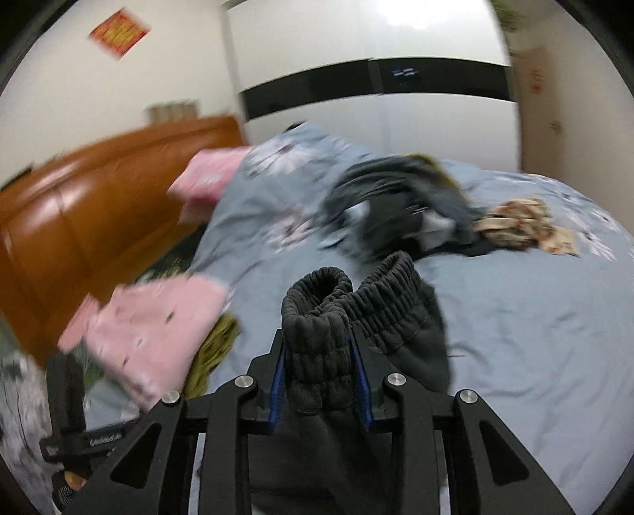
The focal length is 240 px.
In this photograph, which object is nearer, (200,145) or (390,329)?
(390,329)

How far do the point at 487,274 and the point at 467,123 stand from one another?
4.720 feet

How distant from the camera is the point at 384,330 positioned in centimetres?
13.6

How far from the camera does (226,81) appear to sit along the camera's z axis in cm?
137.8

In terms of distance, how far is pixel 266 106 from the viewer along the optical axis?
1.549 meters

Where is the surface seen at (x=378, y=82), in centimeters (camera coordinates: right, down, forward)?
(41.6, -126.0, 123.5)

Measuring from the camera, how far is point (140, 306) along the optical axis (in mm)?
362

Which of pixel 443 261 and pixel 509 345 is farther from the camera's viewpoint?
pixel 443 261

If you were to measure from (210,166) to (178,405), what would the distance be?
77.9 centimetres

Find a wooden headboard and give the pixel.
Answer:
[91,214]

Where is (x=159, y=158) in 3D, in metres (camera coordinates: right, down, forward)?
(-0.738, -0.531, 0.886)

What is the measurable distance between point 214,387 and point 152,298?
199 millimetres

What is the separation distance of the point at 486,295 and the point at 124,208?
3.868 feet

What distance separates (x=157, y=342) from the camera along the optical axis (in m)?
0.288

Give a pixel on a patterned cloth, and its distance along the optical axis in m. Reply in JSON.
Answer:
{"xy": [523, 226], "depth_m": 0.400}

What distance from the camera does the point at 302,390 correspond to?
0.343 feet

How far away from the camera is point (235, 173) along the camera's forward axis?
2.101 feet

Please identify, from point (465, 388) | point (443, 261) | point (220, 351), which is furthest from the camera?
point (443, 261)

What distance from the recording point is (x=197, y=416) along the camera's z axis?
0.207ft
